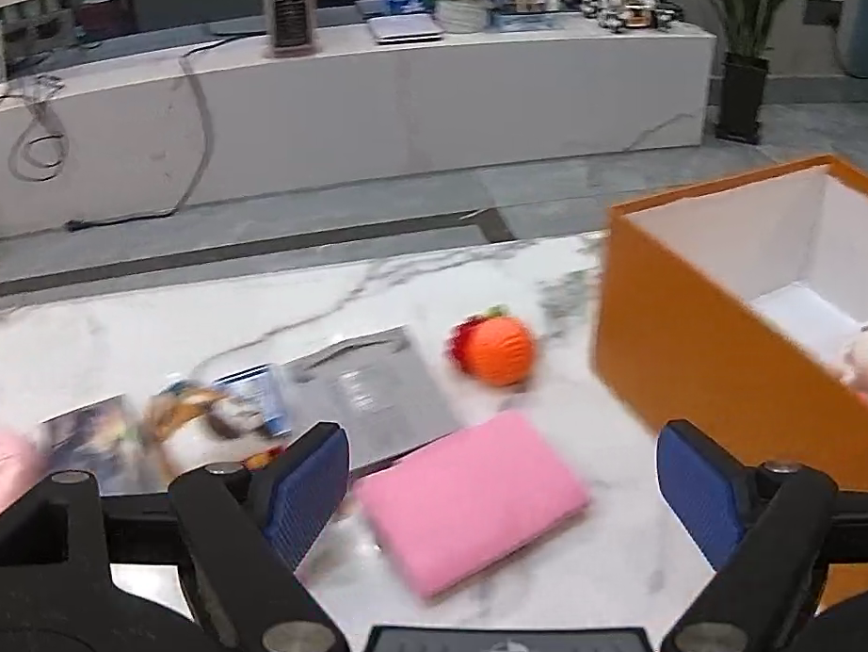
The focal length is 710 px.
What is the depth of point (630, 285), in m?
0.390
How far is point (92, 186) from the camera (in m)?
1.337
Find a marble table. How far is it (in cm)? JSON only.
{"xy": [128, 328], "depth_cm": 46.8}
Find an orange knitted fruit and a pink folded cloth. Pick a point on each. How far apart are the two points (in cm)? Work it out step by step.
Orange knitted fruit: at (500, 351), depth ≈ 41.8 cm
Pink folded cloth: at (472, 502), depth ≈ 33.2 cm
Offset in the image plane ≈ 6.6 cm
Depth offset = 41.8 - 33.2 = 8.6 cm
Straight-line distance = sqrt(offset in the image plane^2 + depth offset^2) = sqrt(6.6^2 + 8.6^2) = 10.8 cm
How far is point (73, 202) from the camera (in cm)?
133.8
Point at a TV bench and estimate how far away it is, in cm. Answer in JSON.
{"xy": [279, 111], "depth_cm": 140.6}
